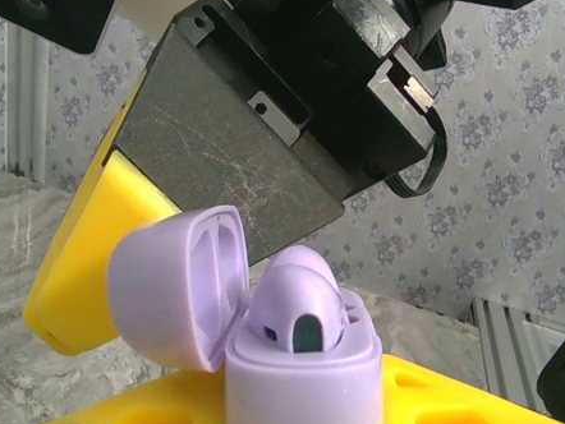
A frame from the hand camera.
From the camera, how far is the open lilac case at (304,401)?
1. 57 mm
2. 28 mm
1. 57 mm
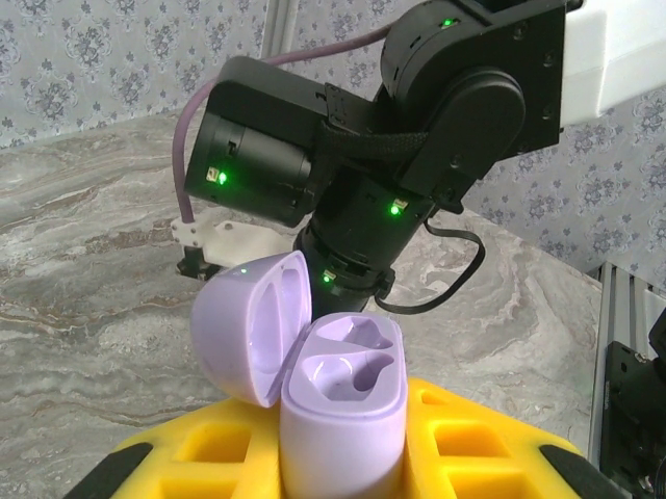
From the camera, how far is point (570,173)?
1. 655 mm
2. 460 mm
1. 655 mm
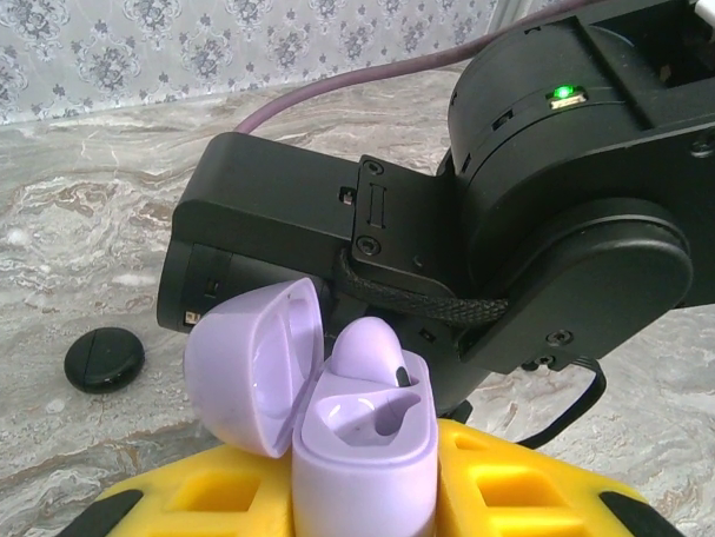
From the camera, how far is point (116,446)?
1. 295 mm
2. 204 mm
1. 295 mm
